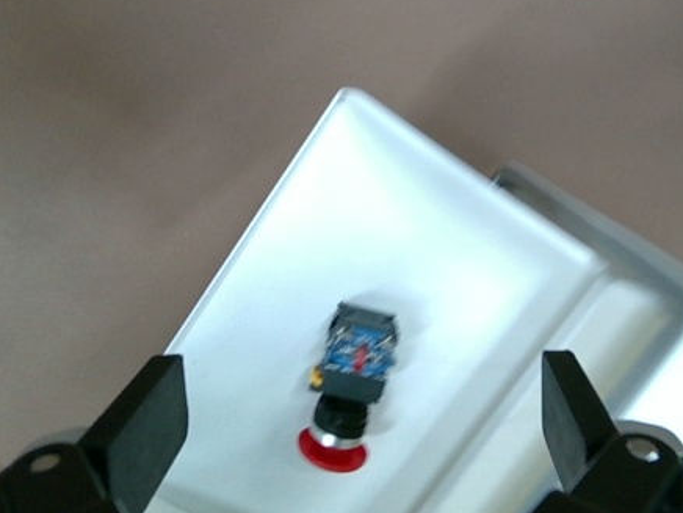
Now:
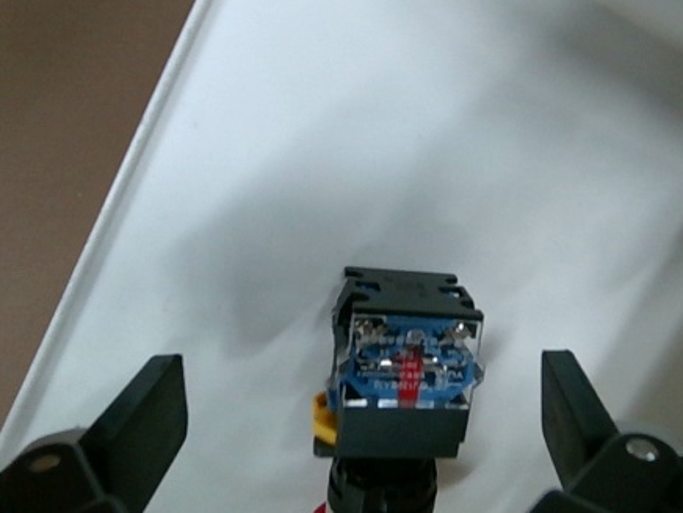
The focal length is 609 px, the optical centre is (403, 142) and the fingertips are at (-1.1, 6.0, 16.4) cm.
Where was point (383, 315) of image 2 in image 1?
[352, 324]
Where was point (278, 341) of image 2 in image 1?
[300, 335]
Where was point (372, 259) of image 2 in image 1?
[353, 301]
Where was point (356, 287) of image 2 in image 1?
[342, 311]
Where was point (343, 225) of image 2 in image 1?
[341, 283]
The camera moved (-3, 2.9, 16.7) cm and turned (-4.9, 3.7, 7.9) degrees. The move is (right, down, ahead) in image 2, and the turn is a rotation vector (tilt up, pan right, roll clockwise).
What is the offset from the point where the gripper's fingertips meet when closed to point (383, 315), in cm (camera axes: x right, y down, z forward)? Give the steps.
Same point in image 1: (352, 324)
Lens distortion: small
Corrected for the turn = (352, 324) rotated by (4.9, -3.7, -7.9) degrees = (335, 277)
Shift in x = 335 − 383 = -48 px
Pixels from centre = 335 − 403 = -68 px
Depth = (focal length × move right − pixels from centre × move ahead) / shift = (609 × (-3) − (-68) × 16.7) / (-48) = (-1827 − (-1135.6)) / (-48) = -691.4 / (-48) = 14.4 cm
Right of the camera = (x − centre x) × depth / focal length = (383 − 403) × 14.4 / 609 = -0.5 cm
Down from the camera = (y − centre y) × depth / focal length = (315 − 142) × 14.4 / 609 = 4.1 cm
From the fingertips = (right, down, depth) − fingertips = (-0.5, 4.1, 14.4) − (-1.1, 6.0, 16.4) = (0.6, -1.9, -2.0) cm
Would the fingertips close on that exact spot? no
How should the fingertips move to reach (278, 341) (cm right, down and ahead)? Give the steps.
Same point in image 1: (300, 335)
Lens distortion: small
Corrected for the turn = (300, 335) rotated by (4.9, -3.7, -7.9) degrees = (286, 296)
Shift in y = 296 − 341 = -45 px
Pixels from centre = 296 − 142 = 154 px
Depth = (focal length × move down − pixels from centre × move ahead) / shift = (609 × 2.9 − 154 × 16.7) / (-45) = (1766.1 − 2571.8) / (-45) = -805.7 / (-45) = 17.9 cm
Right of the camera = (x − centre x) × depth / focal length = (278 − 403) × 17.9 / 609 = -3.7 cm
Down from the camera = (y − centre y) × depth / focal length = (341 − 142) × 17.9 / 609 = 5.8 cm
From the fingertips = (right, down, depth) − fingertips = (-3.7, 5.8, 17.9) − (-1.1, 6.0, 16.4) = (-2.6, -0.2, 1.5) cm
Would the fingertips close on that exact spot? maybe
